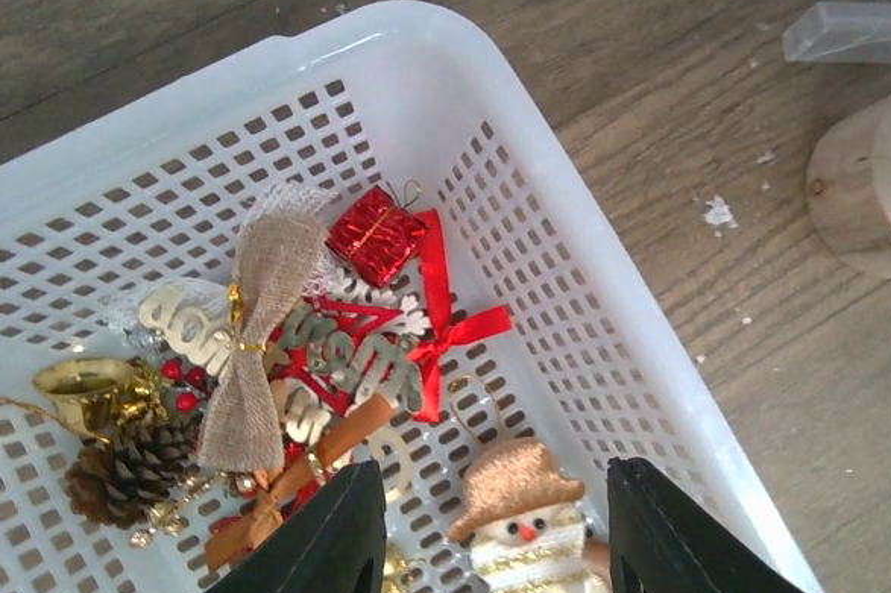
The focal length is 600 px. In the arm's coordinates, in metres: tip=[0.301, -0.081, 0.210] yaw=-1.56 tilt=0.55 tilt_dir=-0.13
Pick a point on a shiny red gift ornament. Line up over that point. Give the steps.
Shiny red gift ornament: at (375, 235)
Going straight down, the gripper lands at: (461, 396)
Gap right in the picture ≈ -0.037 m
Gap up in the picture ≈ 0.071 m
Picture right, in the arm's axes = (cos(yaw), sin(yaw)) = (cos(-1.56), sin(-1.56)) = (0.011, -1.000)
Picture up, in the arm's axes = (-sin(yaw), cos(yaw)) = (1.000, 0.011)
Move = gap right * picture right + gap up * picture up = -0.037 * (0.011, -1.000) + 0.071 * (1.000, 0.011) = (0.071, 0.038) m
New position = tip + move = (0.301, -0.081) + (0.071, 0.038) = (0.372, -0.043) m
Distance to move = sqrt(0.071^2 + 0.038^2) = 0.081 m
Already lined up (within 0.02 m)? 0.081 >= 0.02, so no
